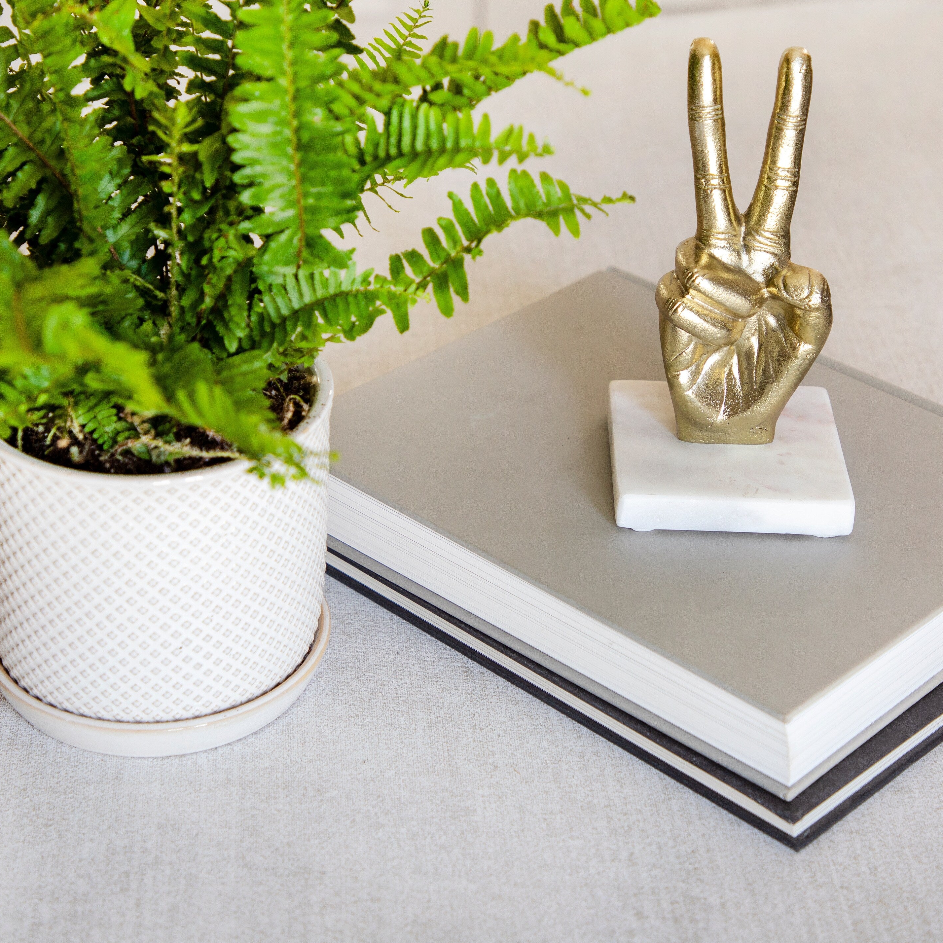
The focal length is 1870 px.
breadth of the gold peace sign hand sculpture = 0.070 m
longest side of the gold peace sign hand sculpture = 0.175 m
the white ceramic planter depth from viewpoint = 0.724 m
